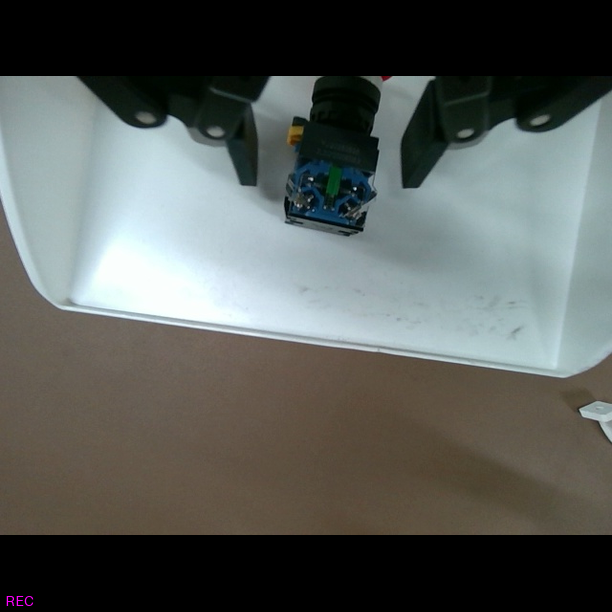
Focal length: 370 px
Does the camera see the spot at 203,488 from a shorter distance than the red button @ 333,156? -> no
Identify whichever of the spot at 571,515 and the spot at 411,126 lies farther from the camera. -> spot at 571,515
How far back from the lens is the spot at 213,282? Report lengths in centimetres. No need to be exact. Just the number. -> 18
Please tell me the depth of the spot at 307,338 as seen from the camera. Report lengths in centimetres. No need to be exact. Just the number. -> 19
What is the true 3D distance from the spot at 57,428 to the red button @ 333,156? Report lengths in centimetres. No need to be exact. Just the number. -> 31
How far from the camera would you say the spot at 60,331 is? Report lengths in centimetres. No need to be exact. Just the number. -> 30
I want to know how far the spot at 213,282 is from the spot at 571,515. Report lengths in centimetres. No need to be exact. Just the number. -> 40
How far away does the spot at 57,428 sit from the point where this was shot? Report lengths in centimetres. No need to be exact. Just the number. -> 31
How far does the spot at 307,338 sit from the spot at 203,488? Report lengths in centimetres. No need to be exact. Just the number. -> 21
